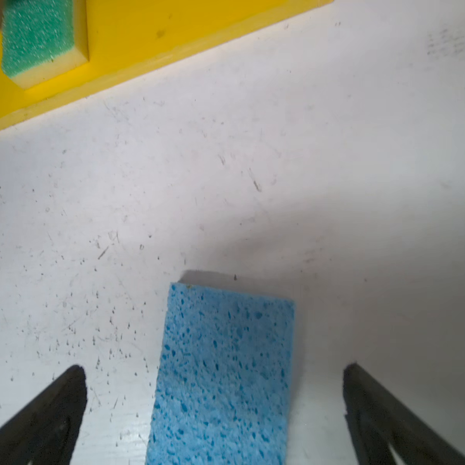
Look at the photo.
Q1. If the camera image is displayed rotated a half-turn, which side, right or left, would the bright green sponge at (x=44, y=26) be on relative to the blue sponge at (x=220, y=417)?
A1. right

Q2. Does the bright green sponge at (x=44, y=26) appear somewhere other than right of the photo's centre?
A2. yes

